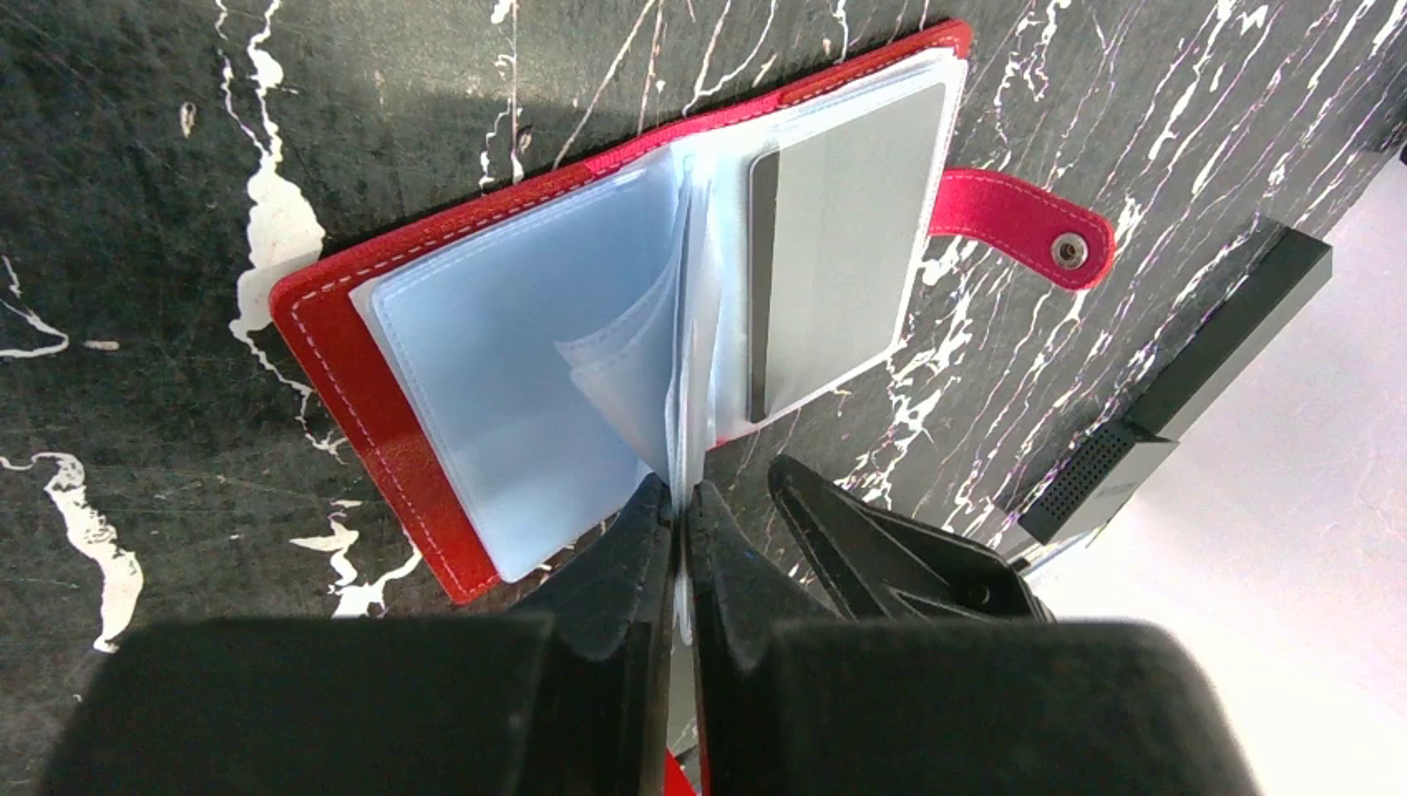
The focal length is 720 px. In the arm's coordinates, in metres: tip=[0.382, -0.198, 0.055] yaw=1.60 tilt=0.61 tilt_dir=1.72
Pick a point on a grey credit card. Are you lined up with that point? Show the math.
Grey credit card: at (837, 189)
Spot straight below the gripper: (645, 450)
Gap right in the picture ~ 0.062 m
Gap up in the picture ~ 0.036 m
Picture right, in the arm's axes = (cos(yaw), sin(yaw)) = (cos(1.60), sin(1.60)) = (-0.029, 1.000)
Picture up, in the arm's axes = (-sin(yaw), cos(yaw)) = (-1.000, -0.029)
Move = gap right * picture right + gap up * picture up = 0.062 * (-0.029, 1.000) + 0.036 * (-1.000, -0.029) = (-0.038, 0.061) m
New position = tip + move = (0.382, -0.198) + (-0.038, 0.061) = (0.344, -0.137) m
Length of the move = sqrt((-0.038)**2 + 0.061**2) = 0.072 m
Lined up (within 0.02 m)? 0.072 >= 0.02, so no
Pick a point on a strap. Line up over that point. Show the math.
Strap: at (994, 208)
Spot straight below the gripper: (645, 450)
Gap right in the picture ~ 0.116 m
Gap up in the picture ~ 0.019 m
Picture right, in the arm's axes = (cos(yaw), sin(yaw)) = (cos(1.60), sin(1.60)) = (-0.029, 1.000)
Picture up, in the arm's axes = (-sin(yaw), cos(yaw)) = (-1.000, -0.029)
Move = gap right * picture right + gap up * picture up = 0.116 * (-0.029, 1.000) + 0.019 * (-1.000, -0.029) = (-0.022, 0.115) m
New position = tip + move = (0.382, -0.198) + (-0.022, 0.115) = (0.360, -0.083) m
Length of the move = sqrt((-0.022)**2 + 0.115**2) = 0.117 m
Lined up already (within 0.02 m)? 0.117 >= 0.02, so no
